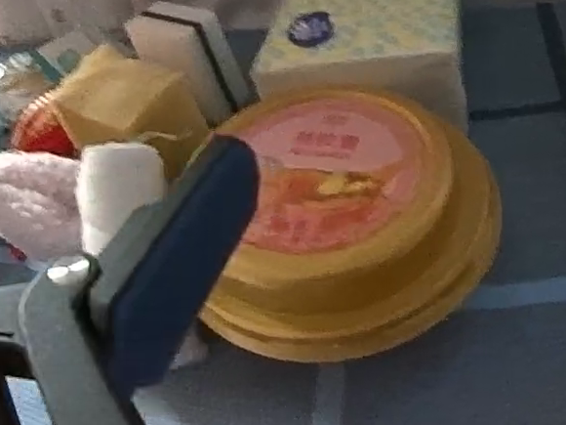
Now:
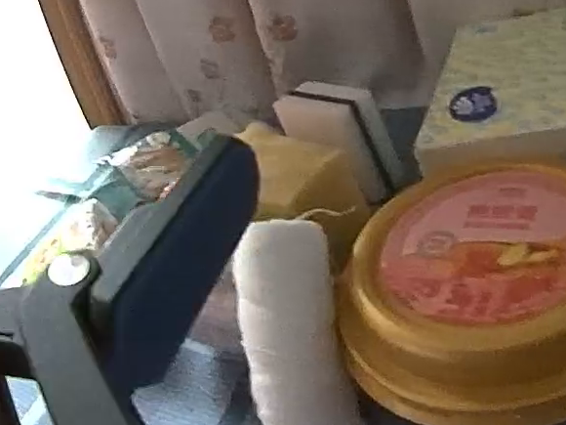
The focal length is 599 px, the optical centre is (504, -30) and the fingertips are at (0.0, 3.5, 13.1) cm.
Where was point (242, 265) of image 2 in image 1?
[86, 190]
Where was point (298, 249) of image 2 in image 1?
[135, 173]
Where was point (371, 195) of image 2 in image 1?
[212, 118]
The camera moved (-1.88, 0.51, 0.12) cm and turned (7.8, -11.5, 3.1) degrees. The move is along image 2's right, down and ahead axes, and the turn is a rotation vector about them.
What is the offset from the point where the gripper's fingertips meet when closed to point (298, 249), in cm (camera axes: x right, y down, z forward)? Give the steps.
Match in image 1: (135, 173)
Lens distortion: too large to triangulate
Depth by eye ≈ 17.6 cm
Right of the camera ≈ -6.9 cm
Down from the camera ≈ 9.3 cm
Offset = (right, down, depth) - fingertips = (-6.9, 9.3, 17.6) - (0.0, 3.5, 13.1) = (-6.9, 5.8, 4.5) cm
Between the fingers? no
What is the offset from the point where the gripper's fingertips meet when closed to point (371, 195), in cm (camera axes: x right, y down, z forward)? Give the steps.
Match in image 1: (212, 118)
Lens distortion: too large to triangulate
Depth by eye ≈ 28.8 cm
Right of the camera ≈ -6.8 cm
Down from the camera ≈ 11.6 cm
Offset = (right, down, depth) - fingertips = (-6.8, 11.6, 28.8) - (0.0, 3.5, 13.1) = (-6.8, 8.1, 15.7) cm
Between the fingers? no
